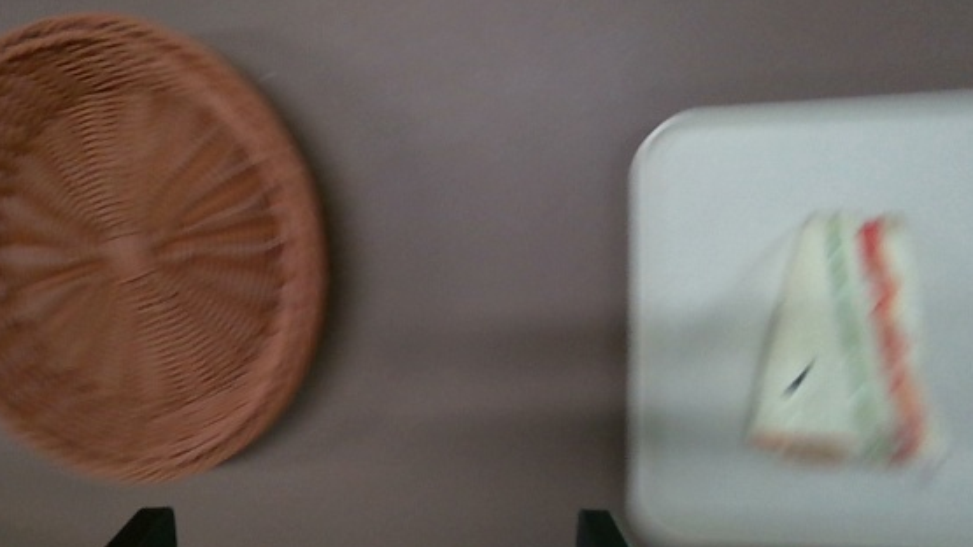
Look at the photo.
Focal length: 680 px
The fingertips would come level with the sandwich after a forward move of 0.23 m.
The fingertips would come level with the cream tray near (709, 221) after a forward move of 0.25 m.
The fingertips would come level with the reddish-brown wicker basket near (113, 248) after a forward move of 0.32 m.
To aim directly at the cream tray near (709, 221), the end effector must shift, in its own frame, up.
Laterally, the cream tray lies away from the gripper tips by 0.18 m to the right.
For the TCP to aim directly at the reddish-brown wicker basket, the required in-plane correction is 0.21 m to the left and 0.04 m up.
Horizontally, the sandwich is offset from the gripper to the right.
